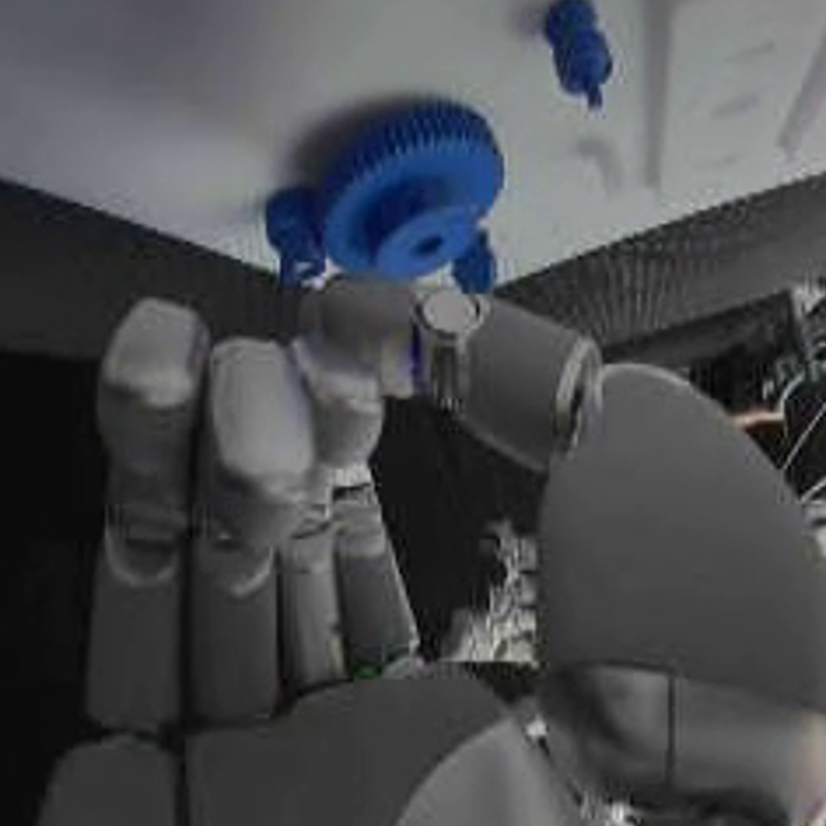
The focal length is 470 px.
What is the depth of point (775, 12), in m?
0.087
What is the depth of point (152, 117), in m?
0.098
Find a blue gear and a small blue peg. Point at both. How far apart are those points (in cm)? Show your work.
Blue gear: pixel (411, 197), depth ≈ 12.9 cm
Small blue peg: pixel (579, 43), depth ≈ 9.3 cm
Difference in the image plane ≈ 4.4 cm
Depth difference = 12.9 - 9.3 = 3.6 cm
Straight-line distance = √(difference in the image plane² + depth difference²) = √(4.4² + 3.6²) = 5.7 cm
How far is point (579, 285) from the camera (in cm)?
32.7
